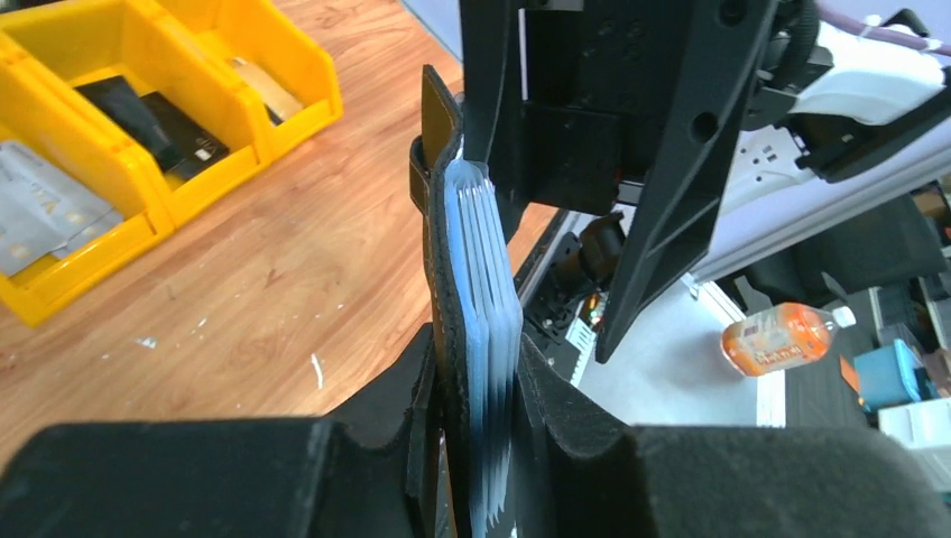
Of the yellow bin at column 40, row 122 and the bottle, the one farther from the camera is the bottle.
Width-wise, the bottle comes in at 10.8 cm.
